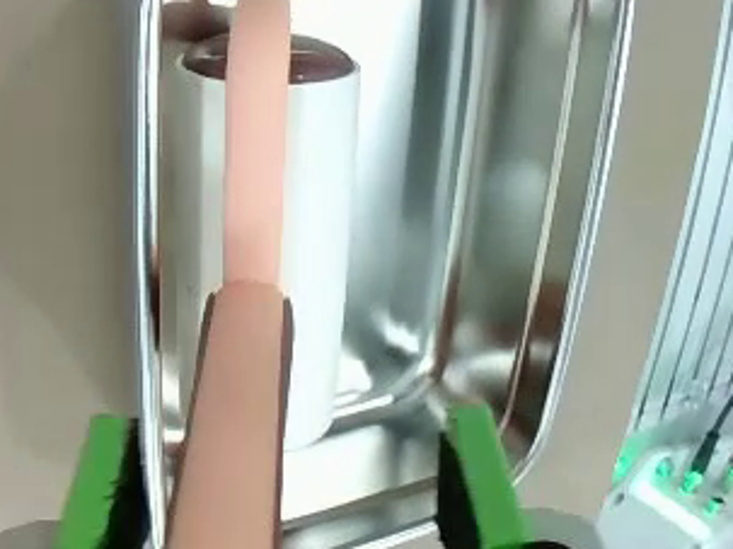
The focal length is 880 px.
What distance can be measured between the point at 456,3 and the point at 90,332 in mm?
142

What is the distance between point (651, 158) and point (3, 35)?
24.1 centimetres

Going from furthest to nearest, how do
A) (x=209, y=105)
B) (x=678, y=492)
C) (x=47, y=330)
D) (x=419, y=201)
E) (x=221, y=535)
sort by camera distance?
1. (x=678, y=492)
2. (x=419, y=201)
3. (x=47, y=330)
4. (x=209, y=105)
5. (x=221, y=535)

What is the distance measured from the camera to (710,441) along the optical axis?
66.0 centimetres

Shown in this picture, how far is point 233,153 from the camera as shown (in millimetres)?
167

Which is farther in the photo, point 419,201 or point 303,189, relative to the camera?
point 419,201

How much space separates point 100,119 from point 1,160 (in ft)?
0.09

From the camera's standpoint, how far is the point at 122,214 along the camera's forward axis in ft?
0.75

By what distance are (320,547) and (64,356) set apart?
91 millimetres

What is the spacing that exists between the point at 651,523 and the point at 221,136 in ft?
1.87

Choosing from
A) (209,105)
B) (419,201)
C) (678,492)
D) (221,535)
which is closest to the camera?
(221,535)

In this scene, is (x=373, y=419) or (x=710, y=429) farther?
(x=710, y=429)

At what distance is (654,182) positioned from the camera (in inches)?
13.20

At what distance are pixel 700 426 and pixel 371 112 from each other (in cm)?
54.8

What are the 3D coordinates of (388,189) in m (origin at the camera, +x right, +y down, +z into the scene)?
(0.007, -0.026, 0.270)

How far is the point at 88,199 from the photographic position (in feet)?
0.72

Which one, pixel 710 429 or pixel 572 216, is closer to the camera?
pixel 572 216

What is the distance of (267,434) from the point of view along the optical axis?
0.13 meters

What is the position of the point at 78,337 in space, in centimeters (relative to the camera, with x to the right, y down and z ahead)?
(-8.0, 1.8, 23.7)

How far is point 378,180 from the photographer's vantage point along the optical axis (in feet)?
0.88

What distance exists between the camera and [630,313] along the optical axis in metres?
0.36

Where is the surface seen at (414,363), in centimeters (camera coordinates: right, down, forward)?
(1.7, 3.1, 29.9)

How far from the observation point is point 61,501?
0.844 feet
